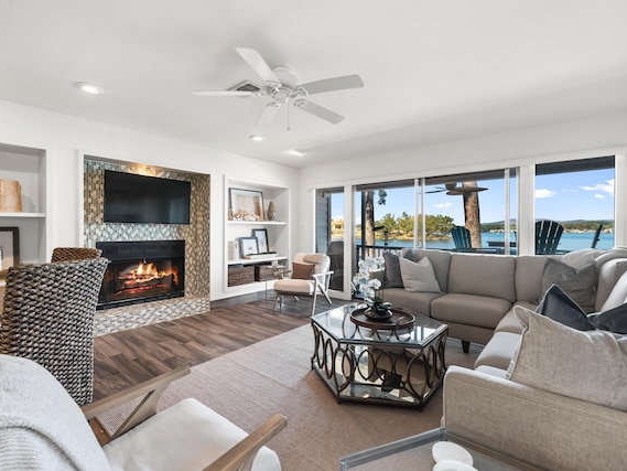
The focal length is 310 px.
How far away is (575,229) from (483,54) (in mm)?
2650

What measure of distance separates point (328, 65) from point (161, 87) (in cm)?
152

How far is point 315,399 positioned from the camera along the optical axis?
88.3 inches

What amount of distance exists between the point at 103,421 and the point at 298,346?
1708 mm

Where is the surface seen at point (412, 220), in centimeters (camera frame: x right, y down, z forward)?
(158, -24, 490)

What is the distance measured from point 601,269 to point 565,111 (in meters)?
1.68

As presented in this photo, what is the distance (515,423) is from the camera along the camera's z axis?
3.51 ft

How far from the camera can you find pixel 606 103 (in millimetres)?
3028

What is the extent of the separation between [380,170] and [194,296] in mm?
3603

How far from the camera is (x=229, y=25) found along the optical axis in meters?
1.93

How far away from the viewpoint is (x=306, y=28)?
6.38ft

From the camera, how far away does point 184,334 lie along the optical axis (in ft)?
12.0

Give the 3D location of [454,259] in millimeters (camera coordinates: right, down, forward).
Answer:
(1737, 299, 3791)

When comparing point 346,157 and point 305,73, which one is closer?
point 305,73

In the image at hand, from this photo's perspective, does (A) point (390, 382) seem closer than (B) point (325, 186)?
Yes

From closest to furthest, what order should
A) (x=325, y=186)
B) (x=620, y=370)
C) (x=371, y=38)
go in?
(x=620, y=370) < (x=371, y=38) < (x=325, y=186)

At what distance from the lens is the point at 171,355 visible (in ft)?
9.99

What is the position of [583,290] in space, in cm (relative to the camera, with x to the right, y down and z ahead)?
(239, 49, 272)

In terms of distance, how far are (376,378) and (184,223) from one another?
3.65 metres

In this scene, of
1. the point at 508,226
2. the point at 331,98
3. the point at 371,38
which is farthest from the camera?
the point at 508,226

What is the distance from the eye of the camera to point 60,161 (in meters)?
3.36

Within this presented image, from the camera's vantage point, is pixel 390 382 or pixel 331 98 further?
pixel 331 98

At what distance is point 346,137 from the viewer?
4.24 meters
